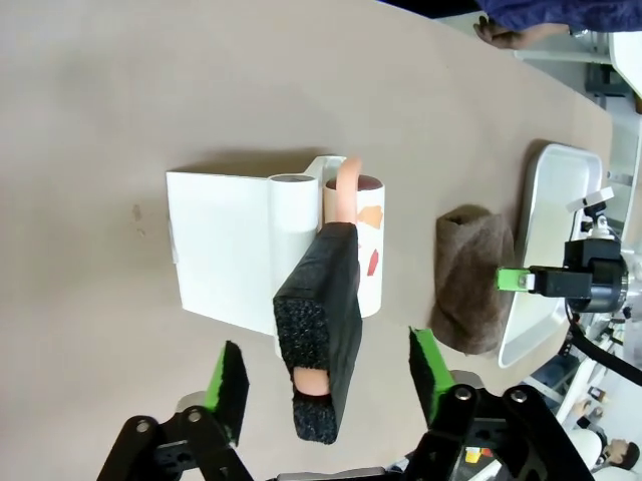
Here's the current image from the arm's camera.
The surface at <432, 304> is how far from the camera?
0.412m from the camera.
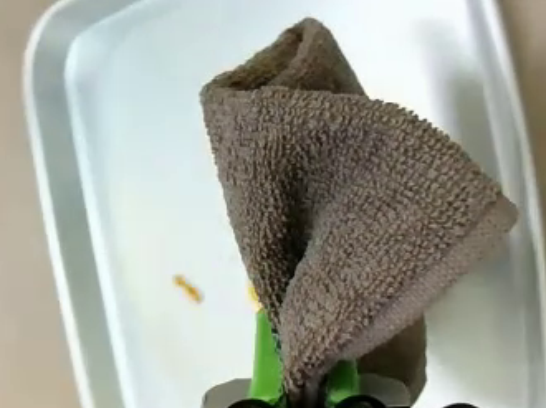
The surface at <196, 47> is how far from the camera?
0.325m from the camera.
